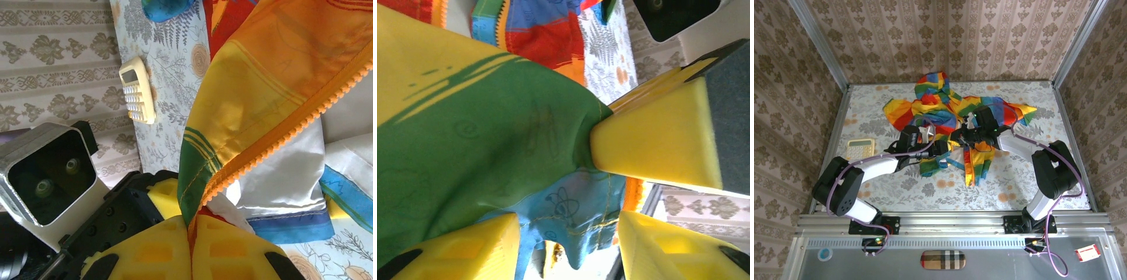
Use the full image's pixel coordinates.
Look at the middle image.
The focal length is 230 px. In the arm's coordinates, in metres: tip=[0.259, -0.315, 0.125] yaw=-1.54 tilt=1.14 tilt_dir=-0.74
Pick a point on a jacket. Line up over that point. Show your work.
Jacket: pixel (494, 151)
Where the gripper would land: (569, 223)
Gap right in the image ≈ -0.032 m
Gap up in the image ≈ 0.027 m
Image right, in the arm's axes = (cos(yaw), sin(yaw)) = (cos(-1.54), sin(-1.54)) = (0.031, -1.000)
Image up, in the arm's axes = (-sin(yaw), cos(yaw)) = (1.000, 0.031)
Move = gap right × image right + gap up × image up = -0.032 × (0.031, -1.000) + 0.027 × (1.000, 0.031) = (0.026, 0.033) m
Target = tip + move = (0.259, -0.315) + (0.026, 0.033) = (0.285, -0.282) m
Distance to move = √(0.026² + 0.033²) = 0.042 m
Lined up before the move (within 0.02 m)? 0.042 ≥ 0.02, so no
